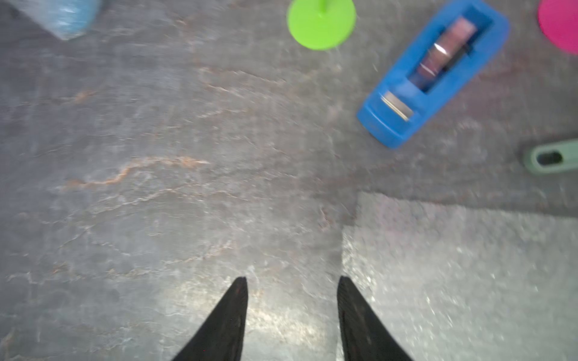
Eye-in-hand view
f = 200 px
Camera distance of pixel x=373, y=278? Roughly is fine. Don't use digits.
eighteen centimetres
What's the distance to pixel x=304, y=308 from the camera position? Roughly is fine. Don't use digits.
nineteen centimetres
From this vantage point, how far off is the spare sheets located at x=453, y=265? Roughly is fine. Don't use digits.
eighteen centimetres
